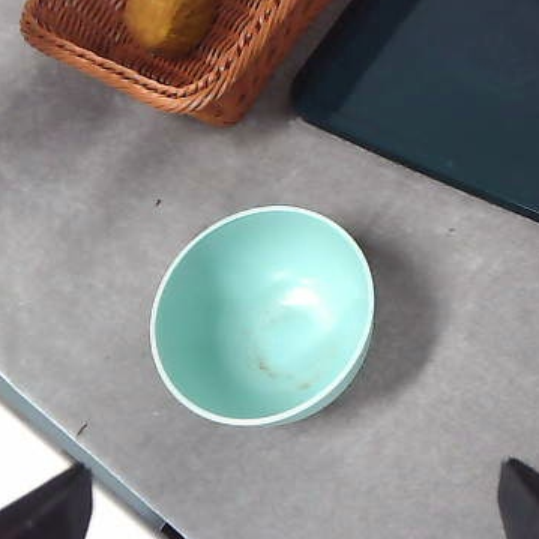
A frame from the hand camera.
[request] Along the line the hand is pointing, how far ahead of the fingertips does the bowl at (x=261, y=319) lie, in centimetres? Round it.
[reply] It's 27 centimetres.
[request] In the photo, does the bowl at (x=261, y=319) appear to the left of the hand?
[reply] Yes
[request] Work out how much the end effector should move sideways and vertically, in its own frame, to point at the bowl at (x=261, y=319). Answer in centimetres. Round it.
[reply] Go 2 centimetres to the left and 7 centimetres down.
